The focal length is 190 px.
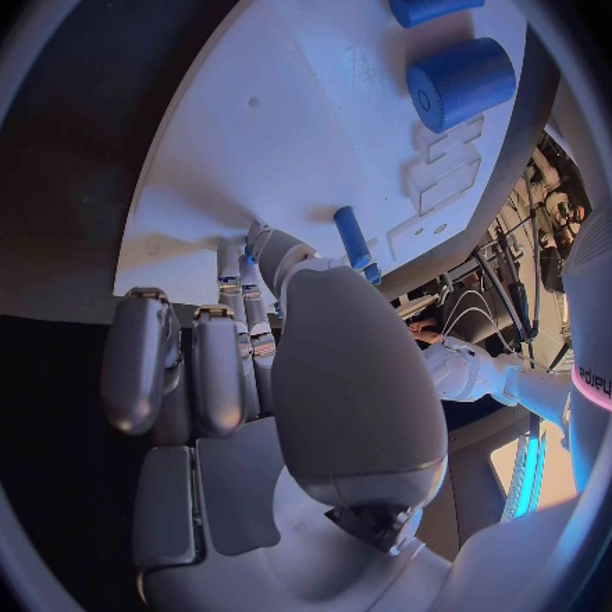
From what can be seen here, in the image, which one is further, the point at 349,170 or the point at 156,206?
the point at 349,170

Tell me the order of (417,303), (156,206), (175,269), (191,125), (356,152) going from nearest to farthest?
(191,125), (156,206), (356,152), (175,269), (417,303)

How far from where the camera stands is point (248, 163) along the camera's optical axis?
89 millimetres

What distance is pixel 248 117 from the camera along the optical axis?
68mm

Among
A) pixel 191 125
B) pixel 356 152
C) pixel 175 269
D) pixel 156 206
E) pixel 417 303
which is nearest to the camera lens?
pixel 191 125

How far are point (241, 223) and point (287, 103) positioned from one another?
2.89 inches

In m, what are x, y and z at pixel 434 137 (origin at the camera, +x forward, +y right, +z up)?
(0.091, 0.090, 0.092)

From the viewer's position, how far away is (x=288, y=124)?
0.079 metres

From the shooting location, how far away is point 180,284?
0.170m

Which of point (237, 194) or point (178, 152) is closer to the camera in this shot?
point (178, 152)

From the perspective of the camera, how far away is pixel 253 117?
0.225 feet

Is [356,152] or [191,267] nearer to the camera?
[356,152]

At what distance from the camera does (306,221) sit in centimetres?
14.9

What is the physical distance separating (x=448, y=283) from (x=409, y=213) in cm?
133.3

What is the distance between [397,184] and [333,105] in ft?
0.311

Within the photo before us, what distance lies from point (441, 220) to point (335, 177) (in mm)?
190

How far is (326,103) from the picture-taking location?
74 mm

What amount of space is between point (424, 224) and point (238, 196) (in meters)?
0.224

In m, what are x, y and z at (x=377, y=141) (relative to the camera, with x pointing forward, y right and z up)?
(0.102, 0.049, 0.087)

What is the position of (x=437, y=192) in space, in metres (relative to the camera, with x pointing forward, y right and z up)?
(0.137, 0.122, 0.082)

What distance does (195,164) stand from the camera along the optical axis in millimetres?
75

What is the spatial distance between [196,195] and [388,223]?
7.50 inches

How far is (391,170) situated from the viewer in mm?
128
